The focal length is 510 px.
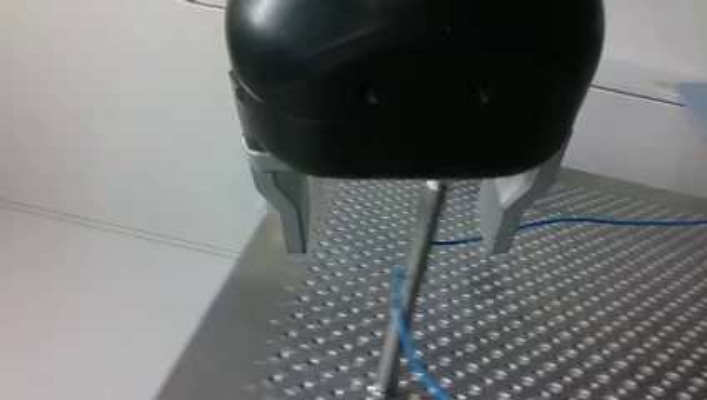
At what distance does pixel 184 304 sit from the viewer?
1309 millimetres

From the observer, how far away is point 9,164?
142.3 cm

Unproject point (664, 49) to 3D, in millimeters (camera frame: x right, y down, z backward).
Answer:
(676, -370, -1124)

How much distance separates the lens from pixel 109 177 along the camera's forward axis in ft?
4.58

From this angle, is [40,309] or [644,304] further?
[40,309]

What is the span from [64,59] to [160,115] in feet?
0.85

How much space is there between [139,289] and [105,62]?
567 millimetres

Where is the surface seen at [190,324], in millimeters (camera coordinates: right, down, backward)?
(-417, 268, -1257)

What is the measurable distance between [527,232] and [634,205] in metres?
0.21

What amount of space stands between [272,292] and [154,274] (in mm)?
1104

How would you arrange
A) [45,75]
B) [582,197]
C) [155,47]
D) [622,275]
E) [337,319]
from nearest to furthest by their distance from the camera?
[337,319] → [622,275] → [582,197] → [155,47] → [45,75]

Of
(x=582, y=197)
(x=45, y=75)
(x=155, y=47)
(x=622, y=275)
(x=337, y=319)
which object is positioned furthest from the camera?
(x=45, y=75)

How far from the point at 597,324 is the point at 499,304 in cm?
8.6

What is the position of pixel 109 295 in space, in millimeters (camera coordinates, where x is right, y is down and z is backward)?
(-630, 202, -1283)

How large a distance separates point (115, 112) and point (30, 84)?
0.23 metres

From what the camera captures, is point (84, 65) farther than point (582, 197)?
Yes

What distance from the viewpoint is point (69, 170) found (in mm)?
1403

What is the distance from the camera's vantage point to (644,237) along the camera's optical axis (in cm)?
59.1

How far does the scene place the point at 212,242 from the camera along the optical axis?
4.783ft

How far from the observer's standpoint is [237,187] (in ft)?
4.41

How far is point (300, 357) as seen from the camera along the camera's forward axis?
0.34 meters

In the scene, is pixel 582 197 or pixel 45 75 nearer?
pixel 582 197

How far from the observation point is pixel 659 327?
0.44m
